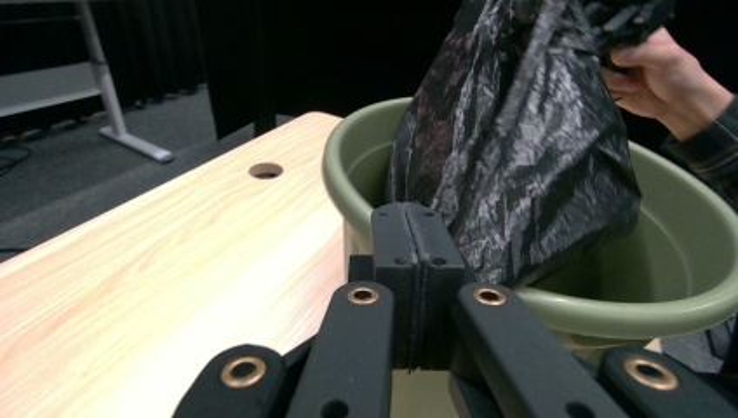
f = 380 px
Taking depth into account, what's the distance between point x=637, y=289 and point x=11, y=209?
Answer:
196.0 centimeters
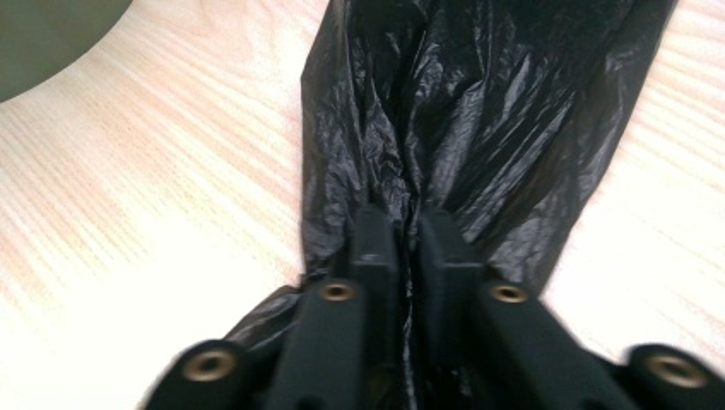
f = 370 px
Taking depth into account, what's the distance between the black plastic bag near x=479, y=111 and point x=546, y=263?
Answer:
4.9 centimeters
